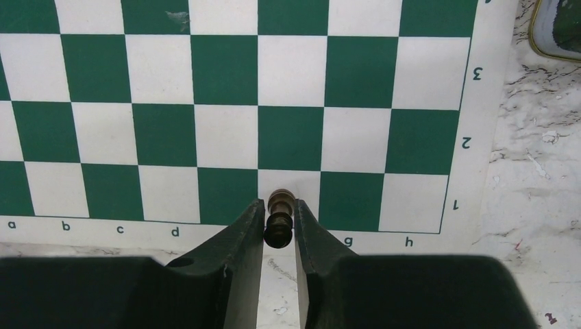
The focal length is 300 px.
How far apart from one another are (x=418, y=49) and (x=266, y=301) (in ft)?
0.592

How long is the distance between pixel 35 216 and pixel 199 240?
111 mm

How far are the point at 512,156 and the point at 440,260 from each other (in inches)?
6.75

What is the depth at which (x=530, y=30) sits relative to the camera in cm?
14.9

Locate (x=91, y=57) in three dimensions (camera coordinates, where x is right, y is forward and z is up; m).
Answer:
(-0.114, 0.166, 0.062)

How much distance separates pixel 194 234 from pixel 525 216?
20.4cm

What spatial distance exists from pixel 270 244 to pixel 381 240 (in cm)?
8.0

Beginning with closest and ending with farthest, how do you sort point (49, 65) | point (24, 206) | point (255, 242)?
point (255, 242), point (49, 65), point (24, 206)

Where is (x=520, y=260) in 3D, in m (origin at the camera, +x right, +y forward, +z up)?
(0.142, 0.183, -0.058)

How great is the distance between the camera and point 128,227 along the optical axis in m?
0.192

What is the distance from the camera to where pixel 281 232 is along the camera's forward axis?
0.457 ft

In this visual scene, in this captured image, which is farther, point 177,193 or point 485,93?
point 177,193

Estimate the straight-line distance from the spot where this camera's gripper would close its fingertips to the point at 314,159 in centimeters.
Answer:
3.9

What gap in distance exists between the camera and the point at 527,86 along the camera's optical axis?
0.157 meters

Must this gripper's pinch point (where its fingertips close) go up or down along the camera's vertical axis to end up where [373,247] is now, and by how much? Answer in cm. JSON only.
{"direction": "down", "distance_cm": 3.1}

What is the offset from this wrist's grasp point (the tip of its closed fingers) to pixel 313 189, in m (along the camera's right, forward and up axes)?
(0.019, 0.029, 0.006)

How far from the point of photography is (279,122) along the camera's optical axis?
0.554 ft

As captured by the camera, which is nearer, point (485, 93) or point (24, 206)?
point (485, 93)

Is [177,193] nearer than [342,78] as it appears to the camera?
No

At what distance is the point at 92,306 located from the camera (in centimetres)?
3.1

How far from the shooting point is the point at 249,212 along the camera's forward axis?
0.395 ft

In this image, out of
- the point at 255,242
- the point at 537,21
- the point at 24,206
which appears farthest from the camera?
the point at 24,206

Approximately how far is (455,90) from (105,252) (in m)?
0.241

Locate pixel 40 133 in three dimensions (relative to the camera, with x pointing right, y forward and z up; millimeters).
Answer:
(-154, 179, 21)

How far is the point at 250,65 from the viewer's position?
0.531 feet

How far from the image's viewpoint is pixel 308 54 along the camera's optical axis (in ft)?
0.521

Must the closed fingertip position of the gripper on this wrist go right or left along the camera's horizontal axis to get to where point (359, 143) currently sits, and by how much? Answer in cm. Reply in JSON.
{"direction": "right", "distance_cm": 4.5}
